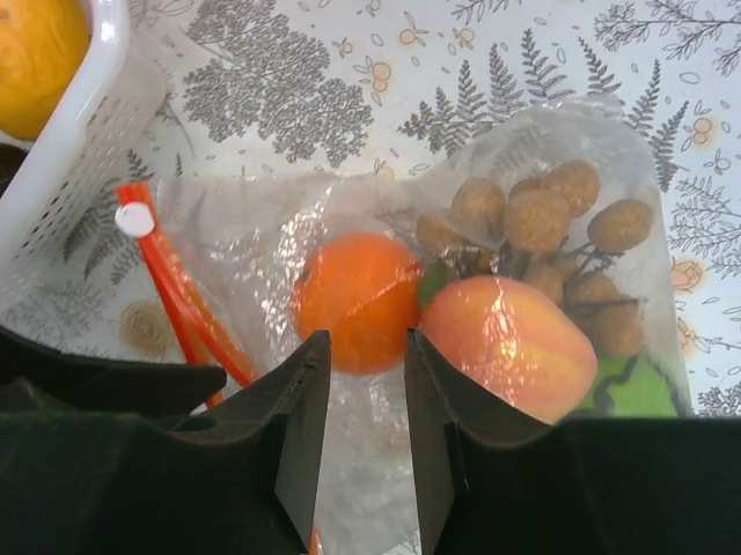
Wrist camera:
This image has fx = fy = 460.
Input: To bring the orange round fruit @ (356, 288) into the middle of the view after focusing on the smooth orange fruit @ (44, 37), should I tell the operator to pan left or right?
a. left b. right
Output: b.
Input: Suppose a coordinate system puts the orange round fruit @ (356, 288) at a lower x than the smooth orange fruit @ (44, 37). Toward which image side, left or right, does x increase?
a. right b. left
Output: b.
